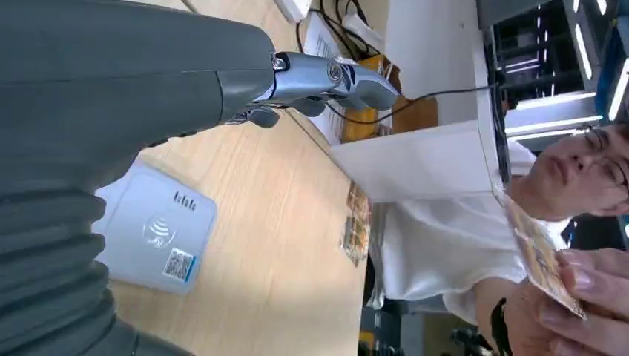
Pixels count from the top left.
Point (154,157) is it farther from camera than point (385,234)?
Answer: No
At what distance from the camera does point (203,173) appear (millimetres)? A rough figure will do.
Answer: 315
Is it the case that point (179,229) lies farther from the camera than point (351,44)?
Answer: No
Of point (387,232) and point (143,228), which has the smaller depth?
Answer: point (143,228)
